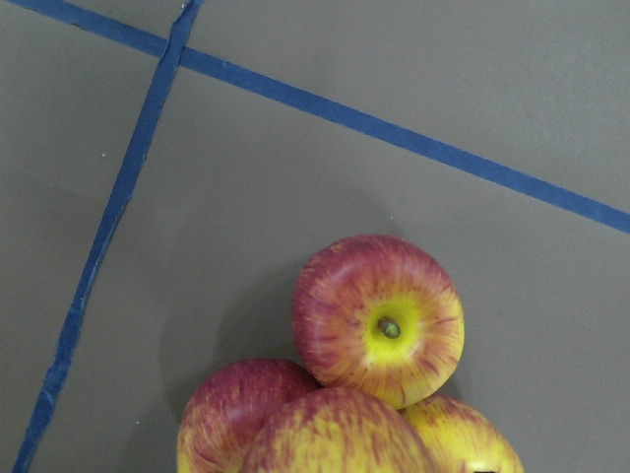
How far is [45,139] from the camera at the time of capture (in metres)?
0.224

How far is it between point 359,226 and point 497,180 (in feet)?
0.244

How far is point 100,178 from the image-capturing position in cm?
22.6

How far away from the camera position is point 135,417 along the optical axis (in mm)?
225

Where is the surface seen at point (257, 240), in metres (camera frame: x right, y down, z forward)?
(-0.029, 0.001, 0.227)

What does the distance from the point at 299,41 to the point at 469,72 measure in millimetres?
87

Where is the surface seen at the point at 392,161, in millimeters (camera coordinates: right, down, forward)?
(39, -39, 230)

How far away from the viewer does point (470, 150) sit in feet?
0.762

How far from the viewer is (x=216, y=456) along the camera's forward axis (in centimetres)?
17.2

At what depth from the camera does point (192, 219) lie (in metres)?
0.226

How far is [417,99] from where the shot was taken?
23.1cm

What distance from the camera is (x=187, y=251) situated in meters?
0.226

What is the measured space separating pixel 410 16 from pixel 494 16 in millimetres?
43

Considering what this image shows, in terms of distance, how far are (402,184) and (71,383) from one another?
191mm

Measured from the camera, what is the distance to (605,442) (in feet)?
0.785

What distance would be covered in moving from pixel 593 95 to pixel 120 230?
0.819 ft

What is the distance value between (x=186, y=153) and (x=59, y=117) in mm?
65

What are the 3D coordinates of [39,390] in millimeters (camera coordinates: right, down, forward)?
(-135, 75, 223)
